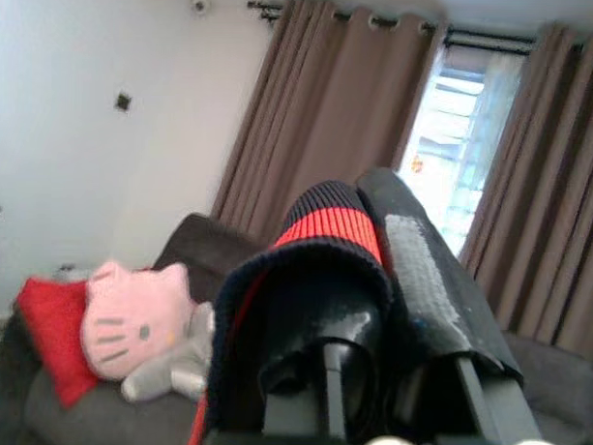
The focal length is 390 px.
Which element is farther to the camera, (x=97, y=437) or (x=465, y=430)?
(x=97, y=437)

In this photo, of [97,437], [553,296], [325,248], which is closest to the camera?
[325,248]

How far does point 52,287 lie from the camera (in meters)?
0.966

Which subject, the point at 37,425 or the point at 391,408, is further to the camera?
the point at 37,425

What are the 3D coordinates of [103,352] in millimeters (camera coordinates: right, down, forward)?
(-465, 315, 955)

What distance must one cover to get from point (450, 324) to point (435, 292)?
0.011 m

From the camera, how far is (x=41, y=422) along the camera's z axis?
36.41 inches

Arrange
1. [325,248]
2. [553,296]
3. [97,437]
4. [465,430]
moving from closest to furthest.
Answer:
[465,430]
[325,248]
[97,437]
[553,296]

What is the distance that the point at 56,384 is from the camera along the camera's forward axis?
91.3 cm

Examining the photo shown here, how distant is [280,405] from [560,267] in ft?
5.967

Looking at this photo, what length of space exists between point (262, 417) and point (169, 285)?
1124 mm

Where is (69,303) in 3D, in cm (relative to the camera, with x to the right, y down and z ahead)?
(-55.9, 19.9, 97.0)

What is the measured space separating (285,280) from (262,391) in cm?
2.6

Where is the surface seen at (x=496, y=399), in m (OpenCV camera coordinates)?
(0.039, 0.034, 0.076)

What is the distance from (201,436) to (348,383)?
0.035m

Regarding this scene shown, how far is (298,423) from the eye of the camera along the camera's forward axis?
0.229ft

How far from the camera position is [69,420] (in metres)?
0.912

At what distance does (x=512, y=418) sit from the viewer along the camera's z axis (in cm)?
7.3

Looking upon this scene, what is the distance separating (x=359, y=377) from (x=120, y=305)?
1.064 meters

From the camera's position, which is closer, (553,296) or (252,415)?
(252,415)

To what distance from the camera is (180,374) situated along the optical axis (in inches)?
39.89

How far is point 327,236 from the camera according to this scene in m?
0.096

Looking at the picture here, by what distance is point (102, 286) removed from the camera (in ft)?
3.315
